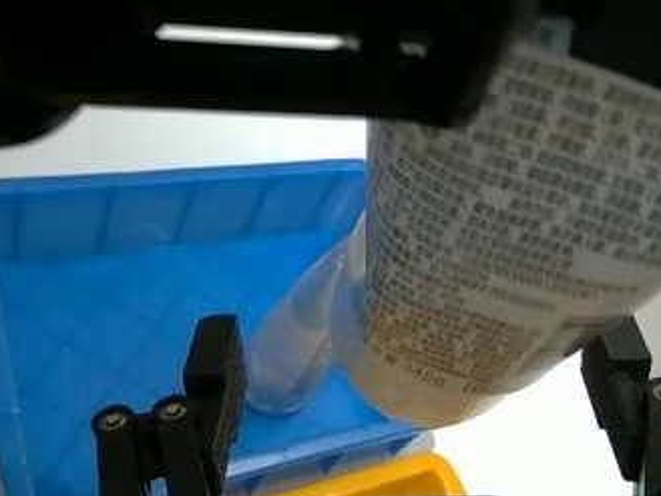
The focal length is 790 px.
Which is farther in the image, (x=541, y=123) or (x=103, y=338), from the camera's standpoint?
(x=103, y=338)

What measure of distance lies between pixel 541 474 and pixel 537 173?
1.361 feet

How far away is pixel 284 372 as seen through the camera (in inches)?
15.90

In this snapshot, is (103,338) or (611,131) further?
(103,338)

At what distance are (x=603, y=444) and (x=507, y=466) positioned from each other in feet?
0.240

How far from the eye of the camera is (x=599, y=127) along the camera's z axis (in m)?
0.091

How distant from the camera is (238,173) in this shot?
459mm

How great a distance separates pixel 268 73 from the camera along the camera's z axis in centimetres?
8.0

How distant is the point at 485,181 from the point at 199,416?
0.073 m

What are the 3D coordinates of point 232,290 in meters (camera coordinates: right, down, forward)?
(-0.059, 0.026, 0.487)

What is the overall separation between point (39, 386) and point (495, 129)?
1.239 feet

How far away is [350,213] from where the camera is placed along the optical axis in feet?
1.714

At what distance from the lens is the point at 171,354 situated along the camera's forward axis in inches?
17.84

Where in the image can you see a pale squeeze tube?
(541, 235)

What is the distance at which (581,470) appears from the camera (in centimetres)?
48.2

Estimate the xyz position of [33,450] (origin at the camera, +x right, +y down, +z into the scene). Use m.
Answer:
(-0.148, 0.101, 0.403)

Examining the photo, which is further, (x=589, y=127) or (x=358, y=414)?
(x=358, y=414)

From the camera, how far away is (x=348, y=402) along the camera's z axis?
1.519 ft
